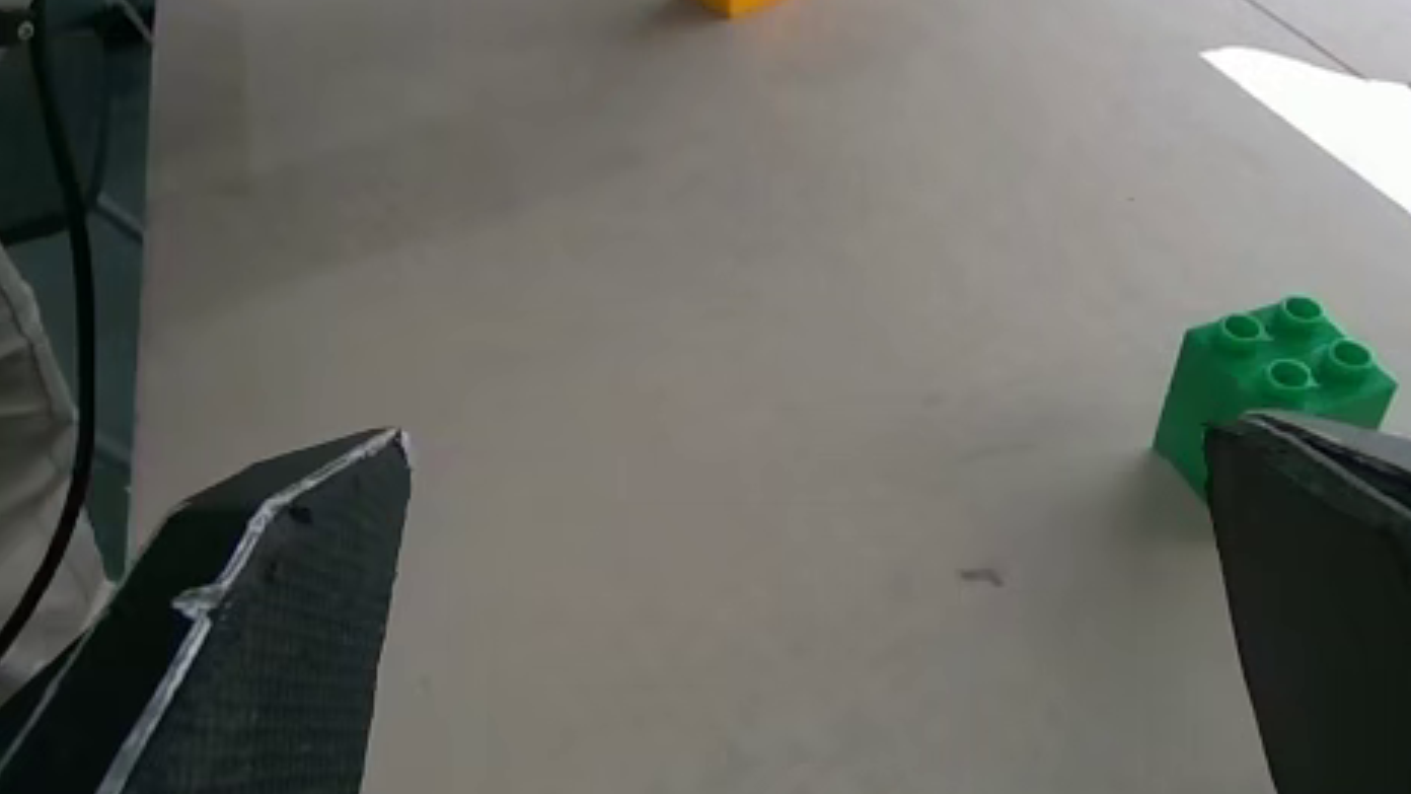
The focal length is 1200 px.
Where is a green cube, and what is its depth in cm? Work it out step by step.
Pixel: (1278, 357)
Edge pixels: (1157, 429), (1363, 346)
Apparent size = sqrt((1363 - 1157)^2 + (429 - 346)^2) = 222 px
Actual size: about 4.6 cm
Depth = focal length * actual size / apparent size = 1200 * 4.6 / 222 = 24.9 cm
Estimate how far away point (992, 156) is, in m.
0.37
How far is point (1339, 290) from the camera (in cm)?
31.5
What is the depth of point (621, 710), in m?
0.23
